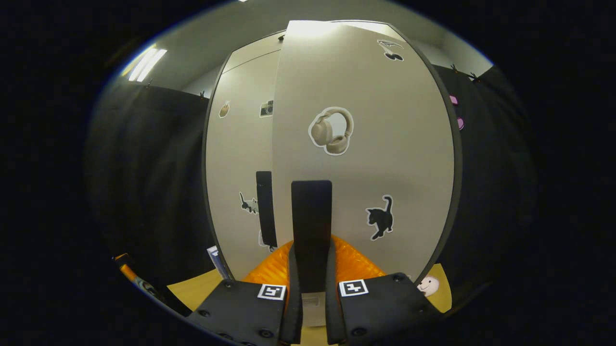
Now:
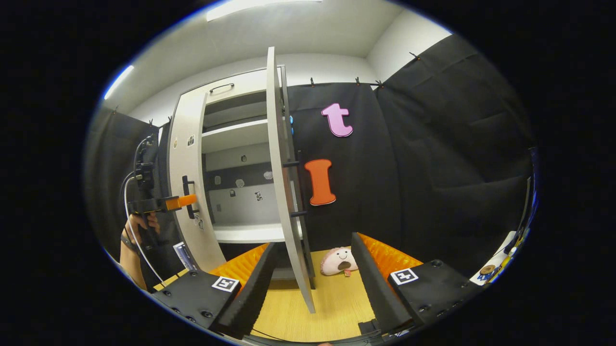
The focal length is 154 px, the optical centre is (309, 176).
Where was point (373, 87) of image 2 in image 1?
[471, 79]
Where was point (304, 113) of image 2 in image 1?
hidden
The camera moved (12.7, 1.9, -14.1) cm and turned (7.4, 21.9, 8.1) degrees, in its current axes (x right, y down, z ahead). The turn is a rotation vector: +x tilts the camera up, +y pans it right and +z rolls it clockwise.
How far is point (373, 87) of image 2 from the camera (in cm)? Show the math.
In image 1: (471, 79)
Lens distortion: too large to triangulate
Estimated depth ≈ 55.2 cm
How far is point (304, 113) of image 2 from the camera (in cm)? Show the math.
In image 1: hidden, so can't triangulate
Estimated depth ≈ 54.2 cm
